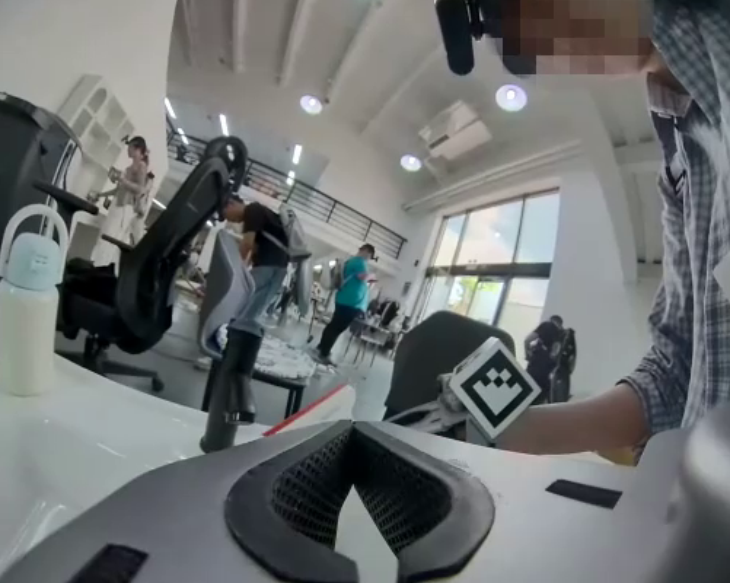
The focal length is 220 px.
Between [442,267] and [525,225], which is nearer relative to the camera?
[525,225]

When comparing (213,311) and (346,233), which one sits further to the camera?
(346,233)

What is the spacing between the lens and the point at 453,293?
16.272 feet

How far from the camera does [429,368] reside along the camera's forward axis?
0.714 meters

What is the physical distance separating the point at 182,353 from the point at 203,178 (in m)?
1.372

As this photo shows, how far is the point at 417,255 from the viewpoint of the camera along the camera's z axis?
5803mm

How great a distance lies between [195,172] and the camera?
0.490 m

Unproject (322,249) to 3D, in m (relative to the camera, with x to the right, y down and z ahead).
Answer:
(-1.058, -1.065, 5.515)

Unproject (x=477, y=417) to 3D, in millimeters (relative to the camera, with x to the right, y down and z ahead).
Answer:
(102, 110, 169)

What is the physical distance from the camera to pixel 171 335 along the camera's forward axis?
4.714 feet

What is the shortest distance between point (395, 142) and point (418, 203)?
1.681 metres

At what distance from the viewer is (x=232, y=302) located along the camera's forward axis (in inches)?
32.21

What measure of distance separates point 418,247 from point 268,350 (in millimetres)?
5568

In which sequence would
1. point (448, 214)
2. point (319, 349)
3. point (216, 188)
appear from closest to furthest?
point (216, 188) → point (319, 349) → point (448, 214)

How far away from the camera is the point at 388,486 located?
0.072 m

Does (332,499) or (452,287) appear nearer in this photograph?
(332,499)

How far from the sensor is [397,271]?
617.4cm

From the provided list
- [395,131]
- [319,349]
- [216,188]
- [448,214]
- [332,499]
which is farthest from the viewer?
[448,214]

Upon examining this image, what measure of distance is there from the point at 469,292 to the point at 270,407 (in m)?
4.513

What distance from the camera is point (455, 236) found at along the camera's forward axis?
17.519 feet

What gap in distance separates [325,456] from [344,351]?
328.7 centimetres

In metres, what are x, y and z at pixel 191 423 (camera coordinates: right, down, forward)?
(-0.234, 0.176, 0.217)

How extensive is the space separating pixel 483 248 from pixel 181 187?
204.75 inches
